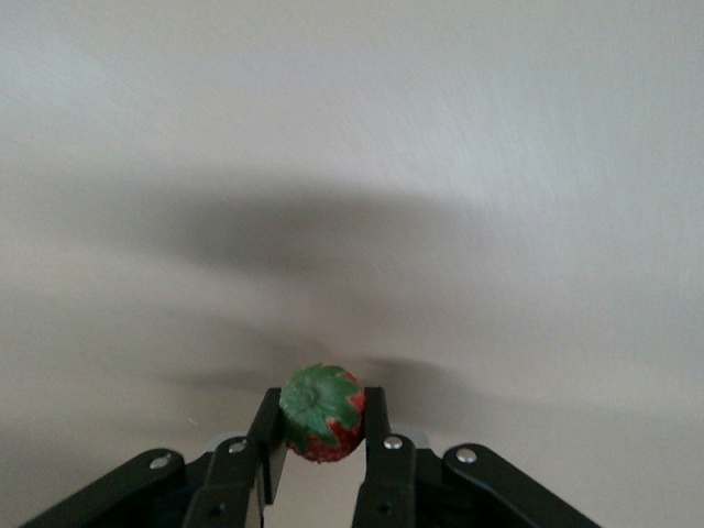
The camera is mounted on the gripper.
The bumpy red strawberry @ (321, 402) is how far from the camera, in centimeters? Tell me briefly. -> The bumpy red strawberry @ (321, 402) sits 13.4 centimeters from the camera.
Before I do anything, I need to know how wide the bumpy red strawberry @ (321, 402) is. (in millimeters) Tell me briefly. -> The width across the bumpy red strawberry @ (321, 402) works out to 25 millimeters.
